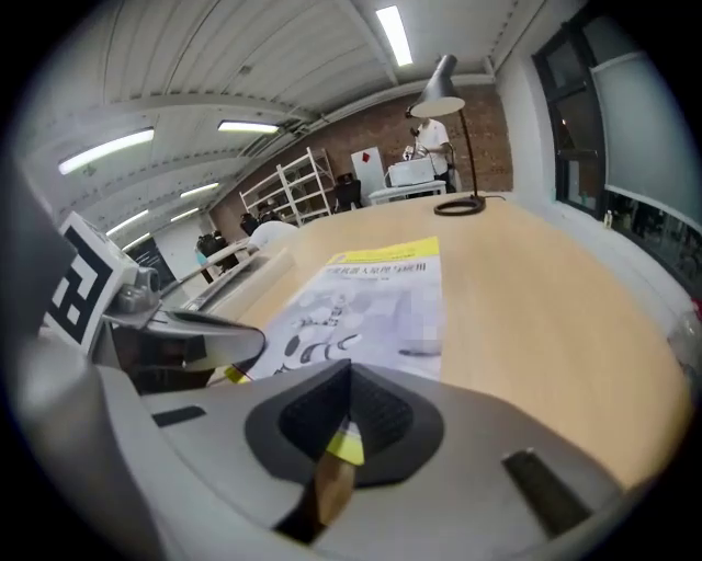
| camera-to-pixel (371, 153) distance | 252 cm |
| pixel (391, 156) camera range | 287 cm |
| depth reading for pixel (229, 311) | 23 cm |
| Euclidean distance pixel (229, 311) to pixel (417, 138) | 241 cm |
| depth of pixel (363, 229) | 49 cm |
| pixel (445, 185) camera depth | 166 cm |
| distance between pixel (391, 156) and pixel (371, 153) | 64 cm |
